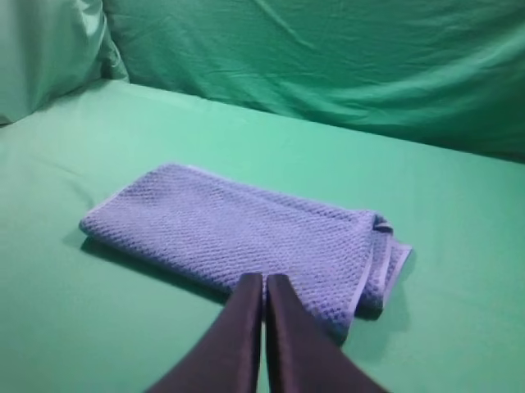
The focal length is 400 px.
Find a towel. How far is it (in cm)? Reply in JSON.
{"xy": [203, 225], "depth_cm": 58.1}
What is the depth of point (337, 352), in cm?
7.9
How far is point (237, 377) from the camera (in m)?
0.07
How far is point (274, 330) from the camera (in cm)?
9.1
